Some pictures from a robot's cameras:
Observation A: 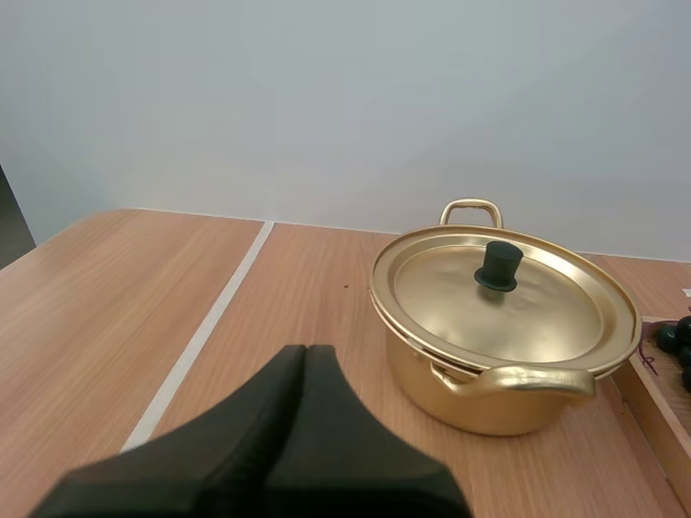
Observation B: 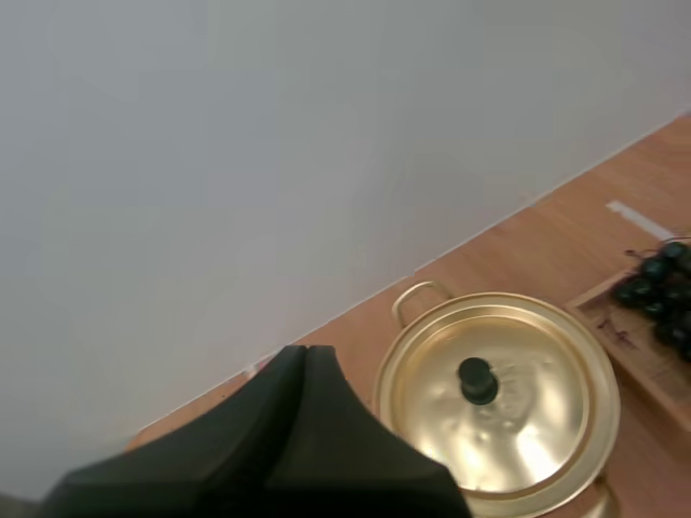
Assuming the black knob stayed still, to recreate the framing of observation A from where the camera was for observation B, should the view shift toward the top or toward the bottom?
toward the bottom
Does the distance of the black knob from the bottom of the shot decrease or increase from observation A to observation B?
decrease
